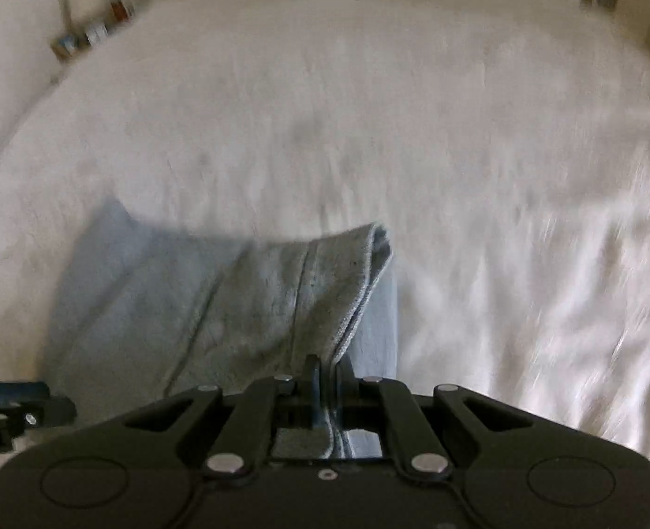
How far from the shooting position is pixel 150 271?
29.2cm

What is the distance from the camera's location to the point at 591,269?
0.791 ft

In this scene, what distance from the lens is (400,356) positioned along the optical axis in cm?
22.7

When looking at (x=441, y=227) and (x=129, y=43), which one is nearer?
(x=441, y=227)

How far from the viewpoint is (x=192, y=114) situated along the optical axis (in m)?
0.439

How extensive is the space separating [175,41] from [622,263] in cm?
97.1

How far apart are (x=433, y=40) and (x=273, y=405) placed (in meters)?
0.625

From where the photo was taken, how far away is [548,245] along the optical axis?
0.260 m

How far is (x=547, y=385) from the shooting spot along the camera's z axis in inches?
7.85

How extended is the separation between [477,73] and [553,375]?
42.5 centimetres

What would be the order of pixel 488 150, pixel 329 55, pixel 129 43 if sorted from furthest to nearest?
pixel 129 43 > pixel 329 55 > pixel 488 150

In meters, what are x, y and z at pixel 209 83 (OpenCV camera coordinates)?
(-0.187, -0.299, 0.489)

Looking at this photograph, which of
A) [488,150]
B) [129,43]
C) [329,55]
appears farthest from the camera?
[129,43]

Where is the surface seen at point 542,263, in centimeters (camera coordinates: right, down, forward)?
(18.5, -0.4, 25.2)

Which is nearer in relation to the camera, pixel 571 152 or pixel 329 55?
pixel 571 152

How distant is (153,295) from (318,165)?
20.1cm

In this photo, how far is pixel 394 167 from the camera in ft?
1.068

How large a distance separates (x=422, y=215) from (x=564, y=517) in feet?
0.899

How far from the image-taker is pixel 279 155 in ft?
1.173

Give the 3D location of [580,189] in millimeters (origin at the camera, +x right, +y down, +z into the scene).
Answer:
(268, -85, 286)

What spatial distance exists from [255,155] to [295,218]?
112 millimetres

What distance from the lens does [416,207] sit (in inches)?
11.64

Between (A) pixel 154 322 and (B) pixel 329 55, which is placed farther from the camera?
(B) pixel 329 55
